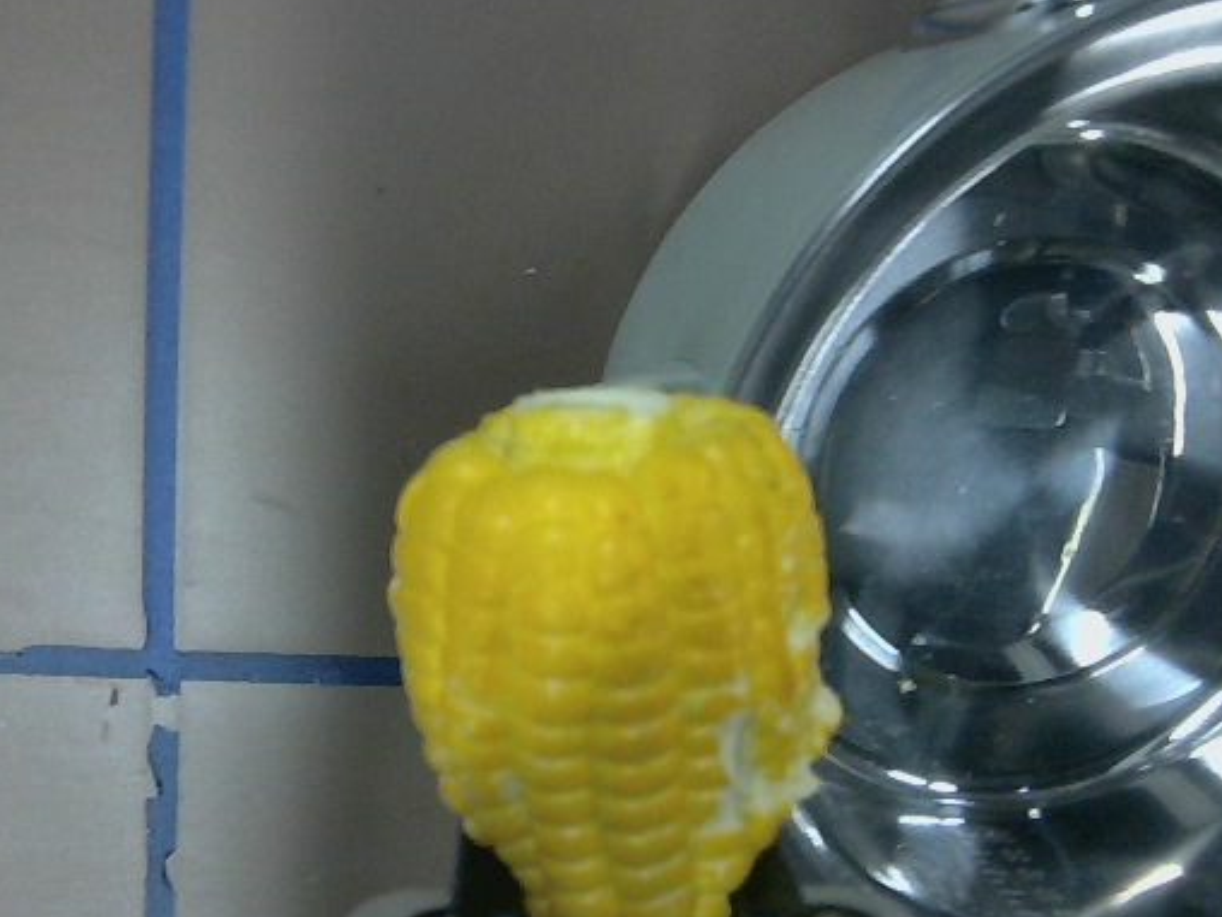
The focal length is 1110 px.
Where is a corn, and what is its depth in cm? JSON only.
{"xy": [612, 583], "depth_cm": 12.1}
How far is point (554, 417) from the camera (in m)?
0.135
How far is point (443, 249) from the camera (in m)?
0.343
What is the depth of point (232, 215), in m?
0.336
